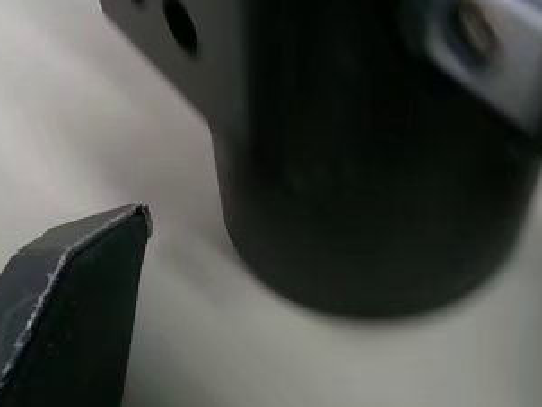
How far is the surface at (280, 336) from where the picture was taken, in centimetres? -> 10.0 centimetres
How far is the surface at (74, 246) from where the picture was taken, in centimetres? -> 7.6 centimetres
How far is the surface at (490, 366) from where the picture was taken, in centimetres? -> 9.5 centimetres
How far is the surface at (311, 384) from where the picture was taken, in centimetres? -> 9.5 centimetres
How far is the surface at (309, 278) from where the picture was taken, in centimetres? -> 9.9 centimetres
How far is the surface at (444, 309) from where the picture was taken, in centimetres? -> 10.2 centimetres
